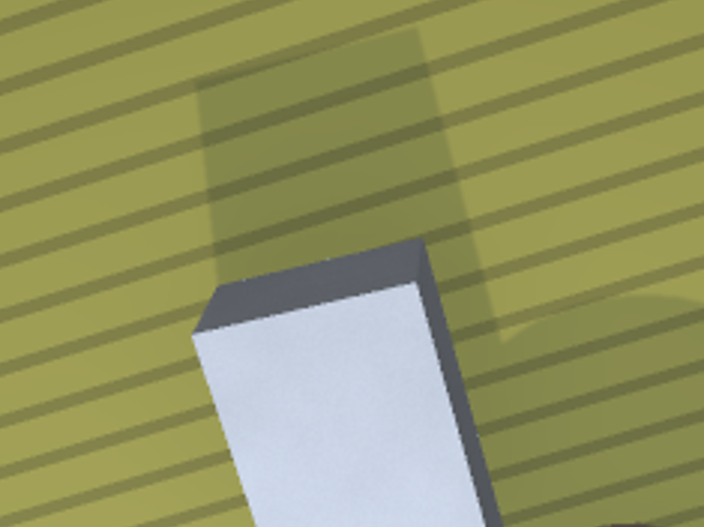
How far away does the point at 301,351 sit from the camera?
0.967 feet

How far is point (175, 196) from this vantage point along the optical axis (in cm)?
31.7

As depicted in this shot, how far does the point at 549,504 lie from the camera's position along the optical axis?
33.4 cm

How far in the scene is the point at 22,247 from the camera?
0.324m

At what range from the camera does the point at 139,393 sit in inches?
13.14

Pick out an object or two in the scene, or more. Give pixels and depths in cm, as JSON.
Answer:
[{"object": "block", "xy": [354, 435], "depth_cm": 30.0}]

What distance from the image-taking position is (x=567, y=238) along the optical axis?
311 mm
